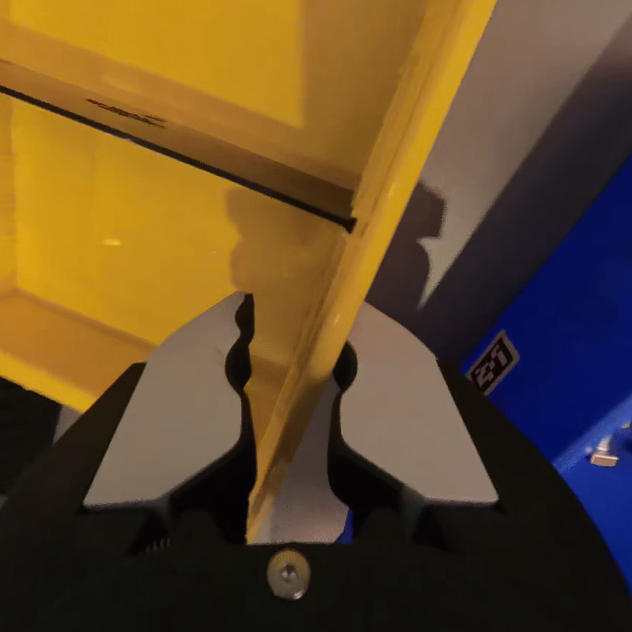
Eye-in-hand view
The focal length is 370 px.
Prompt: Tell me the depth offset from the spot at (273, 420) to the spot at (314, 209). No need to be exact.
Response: -6 cm

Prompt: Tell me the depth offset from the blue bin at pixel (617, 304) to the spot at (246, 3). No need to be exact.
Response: 4 cm

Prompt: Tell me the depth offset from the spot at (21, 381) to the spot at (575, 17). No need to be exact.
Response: -5 cm

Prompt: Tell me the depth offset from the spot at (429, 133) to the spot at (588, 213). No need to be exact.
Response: 8 cm

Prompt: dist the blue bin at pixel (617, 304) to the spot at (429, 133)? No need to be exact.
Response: 8 cm

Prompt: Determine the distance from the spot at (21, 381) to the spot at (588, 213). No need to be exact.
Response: 28 cm

